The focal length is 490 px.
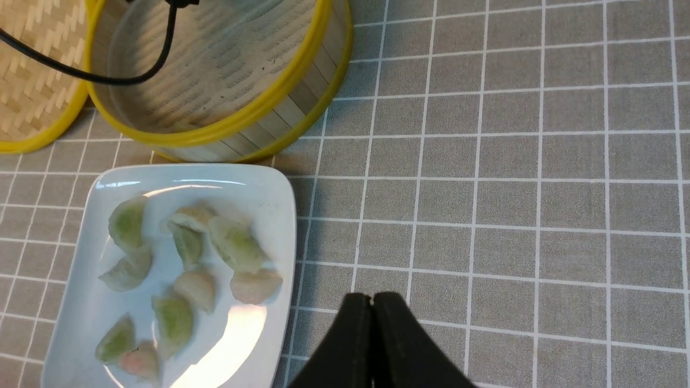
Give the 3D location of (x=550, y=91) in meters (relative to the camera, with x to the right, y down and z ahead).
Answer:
(0.158, -0.090, 0.400)

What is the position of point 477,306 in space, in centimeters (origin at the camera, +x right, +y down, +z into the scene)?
(9.2, 7.9, 37.1)

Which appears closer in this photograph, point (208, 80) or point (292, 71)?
point (292, 71)

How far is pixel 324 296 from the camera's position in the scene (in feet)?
1.350

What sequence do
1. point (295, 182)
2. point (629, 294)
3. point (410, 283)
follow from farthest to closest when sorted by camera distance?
point (295, 182) > point (410, 283) > point (629, 294)

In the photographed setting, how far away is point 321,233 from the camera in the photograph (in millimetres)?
428

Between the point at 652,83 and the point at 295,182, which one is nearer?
the point at 652,83

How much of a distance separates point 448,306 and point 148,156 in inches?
13.49

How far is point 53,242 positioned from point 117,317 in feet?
0.432

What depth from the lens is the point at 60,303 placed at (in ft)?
1.625

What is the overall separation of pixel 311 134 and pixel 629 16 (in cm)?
28.4

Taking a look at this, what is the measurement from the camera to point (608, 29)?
39.9 cm

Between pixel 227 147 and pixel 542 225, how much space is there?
272 millimetres

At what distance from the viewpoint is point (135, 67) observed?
514mm

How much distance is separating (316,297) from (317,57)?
8.03 inches

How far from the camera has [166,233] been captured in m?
0.470

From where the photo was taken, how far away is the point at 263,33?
0.473m

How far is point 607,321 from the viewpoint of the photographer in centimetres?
34.2

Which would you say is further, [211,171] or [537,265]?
[211,171]

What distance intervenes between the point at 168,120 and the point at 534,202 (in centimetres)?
34.6

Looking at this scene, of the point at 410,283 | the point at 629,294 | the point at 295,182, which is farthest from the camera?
the point at 295,182

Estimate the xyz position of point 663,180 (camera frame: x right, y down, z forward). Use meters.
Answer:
(0.223, -0.016, 0.355)

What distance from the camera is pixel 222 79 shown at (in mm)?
475
